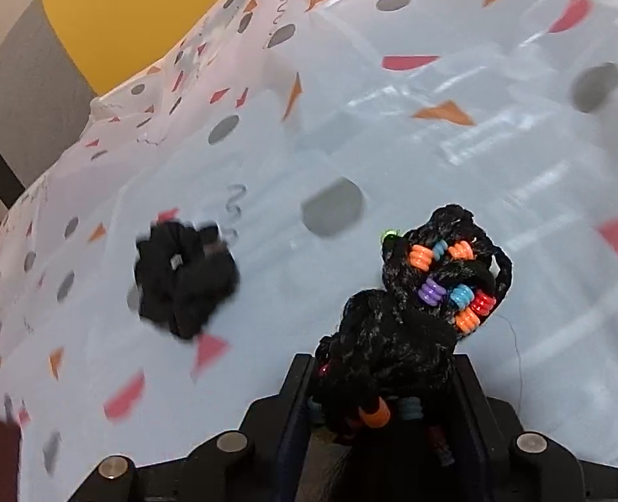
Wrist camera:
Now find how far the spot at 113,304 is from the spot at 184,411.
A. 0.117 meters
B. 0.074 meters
A
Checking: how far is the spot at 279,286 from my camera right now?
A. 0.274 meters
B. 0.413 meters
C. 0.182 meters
C
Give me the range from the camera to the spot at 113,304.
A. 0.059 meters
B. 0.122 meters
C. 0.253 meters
C
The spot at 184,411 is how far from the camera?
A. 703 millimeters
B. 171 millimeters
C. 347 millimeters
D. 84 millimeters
B
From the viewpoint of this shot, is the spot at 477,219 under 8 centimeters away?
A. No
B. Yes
A
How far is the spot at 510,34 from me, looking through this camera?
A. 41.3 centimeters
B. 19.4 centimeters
B
